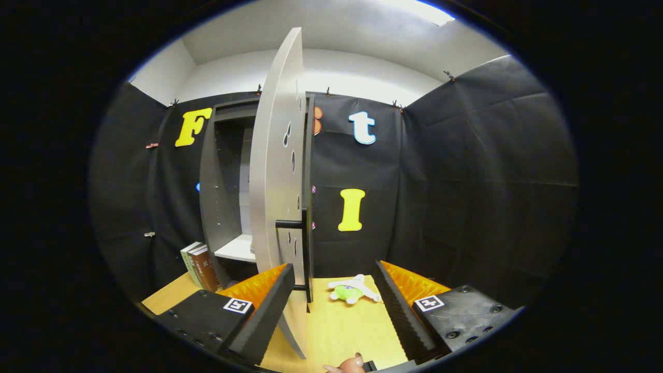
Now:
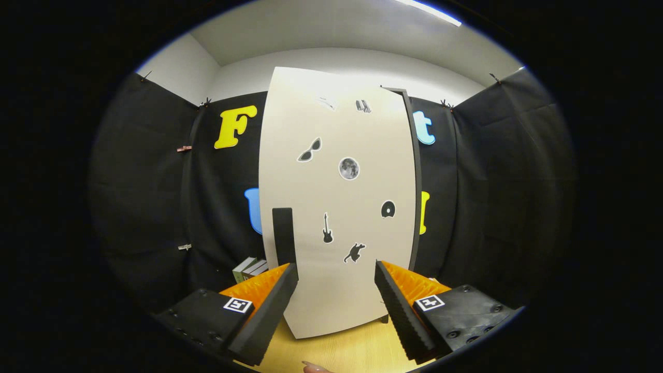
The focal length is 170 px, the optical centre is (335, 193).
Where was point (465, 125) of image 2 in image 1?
[412, 125]
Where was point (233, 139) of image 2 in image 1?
[190, 138]
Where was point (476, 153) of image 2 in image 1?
[420, 153]
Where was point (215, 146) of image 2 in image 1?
[176, 144]
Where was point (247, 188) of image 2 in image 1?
[198, 182]
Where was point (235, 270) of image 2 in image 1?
[182, 251]
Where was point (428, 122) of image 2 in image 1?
[370, 122]
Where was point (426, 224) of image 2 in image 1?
[362, 220]
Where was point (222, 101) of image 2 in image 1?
[187, 103]
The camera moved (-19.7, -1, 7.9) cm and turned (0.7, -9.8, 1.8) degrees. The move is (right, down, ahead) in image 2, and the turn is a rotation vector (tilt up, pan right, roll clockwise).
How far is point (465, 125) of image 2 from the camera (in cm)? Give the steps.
Match in image 1: (412, 125)
Lens distortion: too large to triangulate
Estimated depth ≈ 75.9 cm
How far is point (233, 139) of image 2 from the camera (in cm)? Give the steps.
Match in image 1: (190, 138)
Lens distortion: too large to triangulate
Estimated depth ≈ 73.4 cm
